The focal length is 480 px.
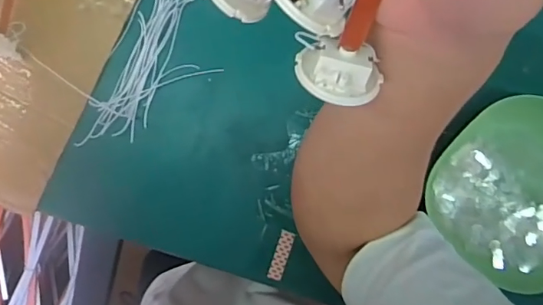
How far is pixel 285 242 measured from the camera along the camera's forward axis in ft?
1.42

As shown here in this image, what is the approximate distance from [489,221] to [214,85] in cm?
26.7

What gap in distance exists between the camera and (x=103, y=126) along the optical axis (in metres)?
0.44

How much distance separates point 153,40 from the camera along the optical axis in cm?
43.4

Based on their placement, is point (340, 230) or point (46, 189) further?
point (46, 189)

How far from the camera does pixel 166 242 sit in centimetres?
44.9

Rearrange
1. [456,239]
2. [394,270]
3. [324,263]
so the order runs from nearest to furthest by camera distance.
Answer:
[394,270] < [324,263] < [456,239]

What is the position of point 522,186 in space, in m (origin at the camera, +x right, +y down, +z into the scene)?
(0.214, 0.029, 0.411)

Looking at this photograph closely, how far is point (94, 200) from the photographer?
17.56 inches

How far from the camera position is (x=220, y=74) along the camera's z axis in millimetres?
430

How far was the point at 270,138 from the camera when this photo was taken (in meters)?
0.43

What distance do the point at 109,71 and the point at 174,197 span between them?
0.424ft

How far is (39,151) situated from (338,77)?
0.35m

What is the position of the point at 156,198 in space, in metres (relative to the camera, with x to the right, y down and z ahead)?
(-0.107, 0.042, 0.447)

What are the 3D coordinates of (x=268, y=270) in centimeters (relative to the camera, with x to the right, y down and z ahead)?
(-0.2, 10.7, 43.8)

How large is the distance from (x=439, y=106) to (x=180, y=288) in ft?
1.17

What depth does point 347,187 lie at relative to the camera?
30.1 centimetres

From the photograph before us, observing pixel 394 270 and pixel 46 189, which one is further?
pixel 46 189

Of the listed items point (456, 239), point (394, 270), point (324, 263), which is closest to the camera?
point (394, 270)

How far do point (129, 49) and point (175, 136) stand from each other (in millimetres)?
89

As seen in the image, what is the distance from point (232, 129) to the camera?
1.424 ft

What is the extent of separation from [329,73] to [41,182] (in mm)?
349

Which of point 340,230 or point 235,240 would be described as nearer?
point 340,230
